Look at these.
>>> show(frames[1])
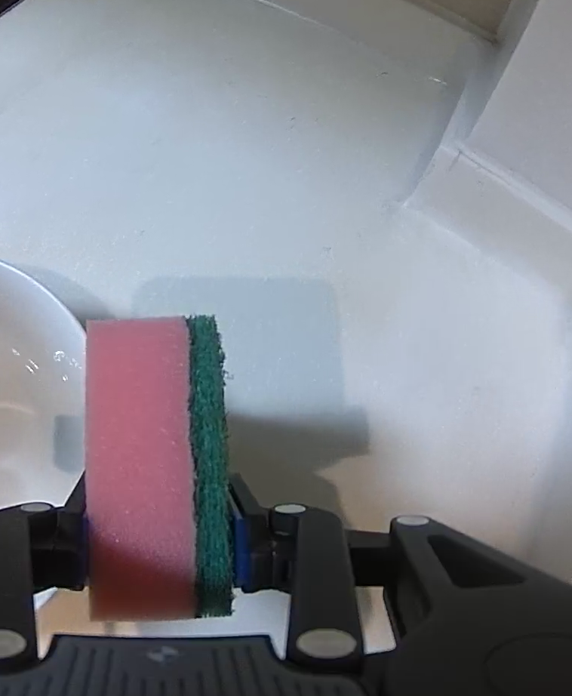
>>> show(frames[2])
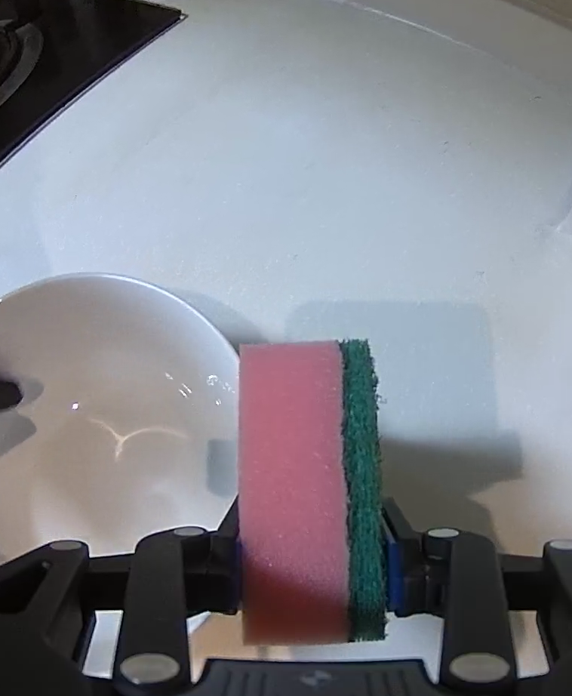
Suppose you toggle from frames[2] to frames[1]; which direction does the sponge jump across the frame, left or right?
Left

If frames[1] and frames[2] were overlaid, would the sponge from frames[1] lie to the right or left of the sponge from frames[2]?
Left

